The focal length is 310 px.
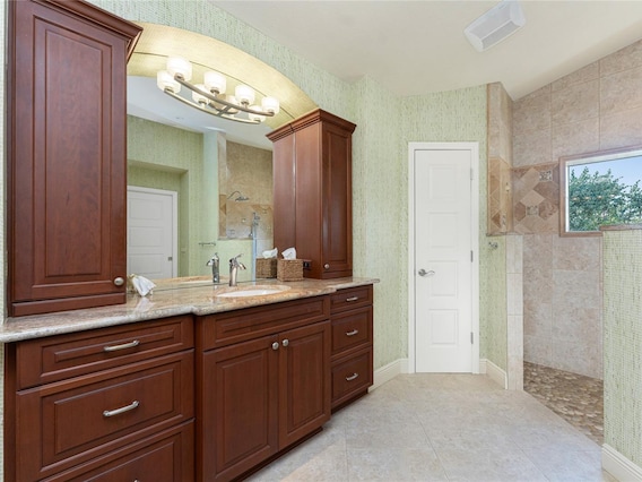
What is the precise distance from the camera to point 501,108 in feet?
9.94

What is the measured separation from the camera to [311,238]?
2.52 metres

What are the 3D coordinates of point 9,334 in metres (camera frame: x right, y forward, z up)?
(-0.96, 1.01, -0.29)

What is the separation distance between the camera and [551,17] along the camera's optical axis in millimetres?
2100

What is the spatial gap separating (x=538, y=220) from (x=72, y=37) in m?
3.92

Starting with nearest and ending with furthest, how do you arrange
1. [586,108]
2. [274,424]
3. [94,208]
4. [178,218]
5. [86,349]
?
1. [86,349]
2. [94,208]
3. [274,424]
4. [178,218]
5. [586,108]

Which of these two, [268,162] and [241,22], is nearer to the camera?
[241,22]

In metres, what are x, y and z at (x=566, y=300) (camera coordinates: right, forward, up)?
(2.50, 3.02, -0.60)

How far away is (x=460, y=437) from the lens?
1975 millimetres

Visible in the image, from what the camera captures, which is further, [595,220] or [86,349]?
[595,220]

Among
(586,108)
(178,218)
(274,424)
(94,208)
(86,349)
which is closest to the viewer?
(86,349)

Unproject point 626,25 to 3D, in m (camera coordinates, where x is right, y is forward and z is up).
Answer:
(2.40, 2.32, 1.69)

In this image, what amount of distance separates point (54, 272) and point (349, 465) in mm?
1735

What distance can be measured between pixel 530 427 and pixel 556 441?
0.59 feet

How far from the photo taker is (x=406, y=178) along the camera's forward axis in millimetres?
3108

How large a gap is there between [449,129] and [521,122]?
1005 millimetres

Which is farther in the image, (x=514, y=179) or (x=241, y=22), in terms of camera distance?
(x=514, y=179)

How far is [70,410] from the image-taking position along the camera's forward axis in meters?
1.13

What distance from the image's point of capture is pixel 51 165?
1.28 m

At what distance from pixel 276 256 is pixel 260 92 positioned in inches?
52.6

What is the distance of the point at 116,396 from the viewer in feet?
4.03

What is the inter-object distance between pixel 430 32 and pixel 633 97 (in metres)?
2.04

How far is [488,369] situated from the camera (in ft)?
9.70
